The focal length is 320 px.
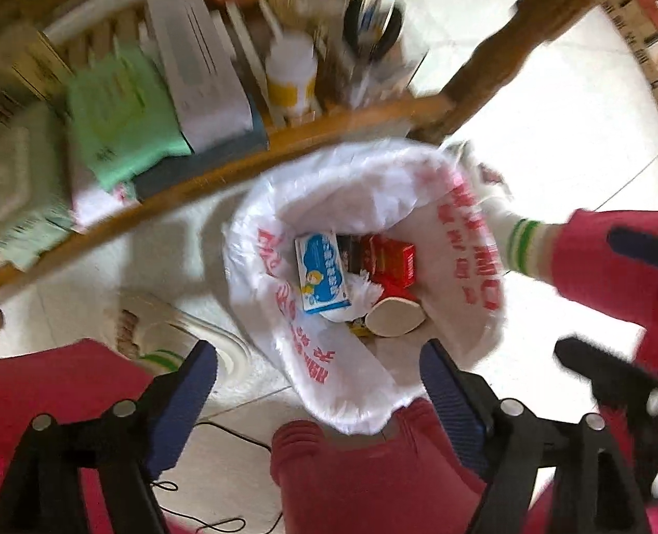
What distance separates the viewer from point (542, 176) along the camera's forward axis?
560 mm

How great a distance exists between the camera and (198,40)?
0.780ft

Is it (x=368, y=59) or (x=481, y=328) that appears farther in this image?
(x=481, y=328)

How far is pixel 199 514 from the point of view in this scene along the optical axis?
44.4 cm

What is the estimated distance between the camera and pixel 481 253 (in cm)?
29.6

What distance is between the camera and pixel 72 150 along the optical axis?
0.25 meters

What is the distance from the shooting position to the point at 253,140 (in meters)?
0.29

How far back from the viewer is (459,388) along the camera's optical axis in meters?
0.09

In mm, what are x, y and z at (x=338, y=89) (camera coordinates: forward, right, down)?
(305, 12, -191)

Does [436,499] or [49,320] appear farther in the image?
[49,320]

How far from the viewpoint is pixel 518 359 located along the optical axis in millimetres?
533

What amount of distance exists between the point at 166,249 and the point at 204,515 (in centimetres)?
51.3

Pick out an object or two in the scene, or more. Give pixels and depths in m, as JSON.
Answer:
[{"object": "red box", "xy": [392, 256], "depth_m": 0.417}, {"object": "white bag", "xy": [423, 186], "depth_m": 0.321}]

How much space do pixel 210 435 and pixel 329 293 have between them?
31.6 centimetres

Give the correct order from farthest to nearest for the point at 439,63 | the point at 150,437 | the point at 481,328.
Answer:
the point at 439,63
the point at 481,328
the point at 150,437

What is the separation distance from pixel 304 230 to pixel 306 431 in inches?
12.05

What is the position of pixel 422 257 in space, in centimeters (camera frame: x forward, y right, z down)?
(39.6, 12.0, -1.1)

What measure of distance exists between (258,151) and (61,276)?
0.43 meters
